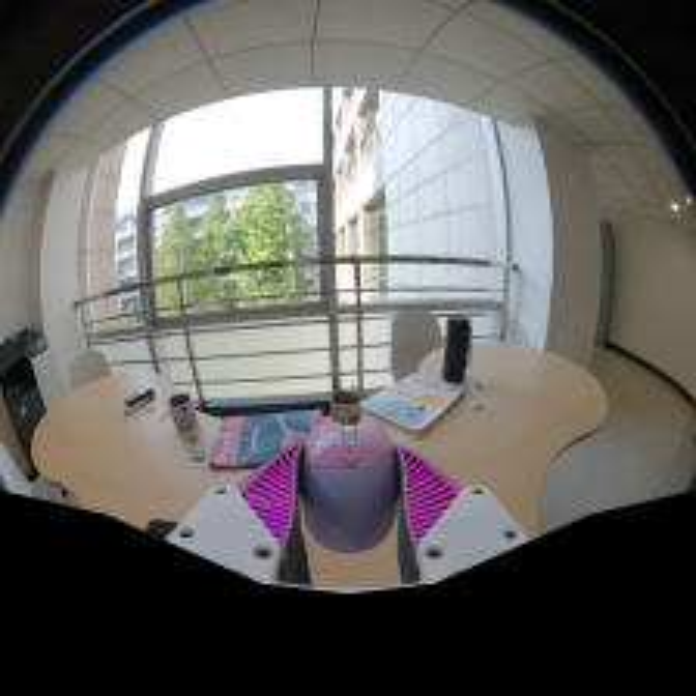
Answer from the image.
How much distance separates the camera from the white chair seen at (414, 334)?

roughly 62.9 inches

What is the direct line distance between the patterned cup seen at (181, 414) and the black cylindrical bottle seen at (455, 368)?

roughly 32.4 inches

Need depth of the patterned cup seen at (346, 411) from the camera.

roughly 24.1 inches

